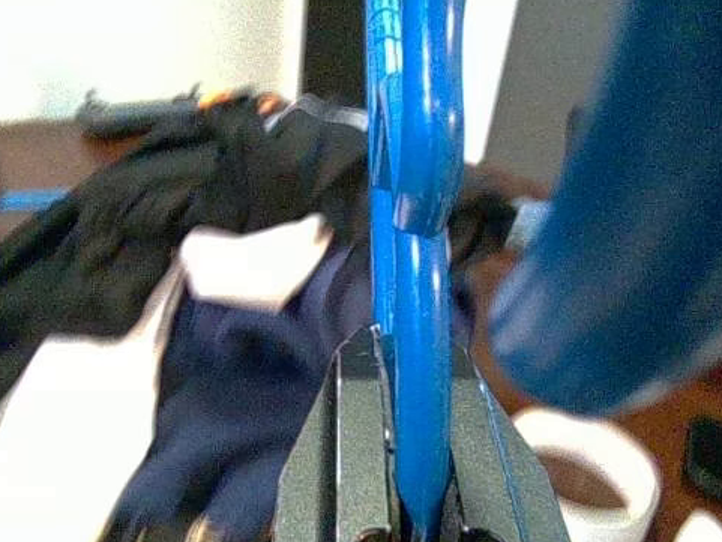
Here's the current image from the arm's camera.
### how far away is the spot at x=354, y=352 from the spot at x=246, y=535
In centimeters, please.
21.7 cm

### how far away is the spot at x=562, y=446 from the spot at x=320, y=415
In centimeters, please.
30.9 cm

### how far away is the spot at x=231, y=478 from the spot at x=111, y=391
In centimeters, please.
7.4 cm

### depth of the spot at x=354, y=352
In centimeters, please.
9.1 cm

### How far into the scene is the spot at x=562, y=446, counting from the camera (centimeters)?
35.4 cm

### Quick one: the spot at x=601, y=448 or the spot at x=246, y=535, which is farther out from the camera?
The spot at x=601, y=448

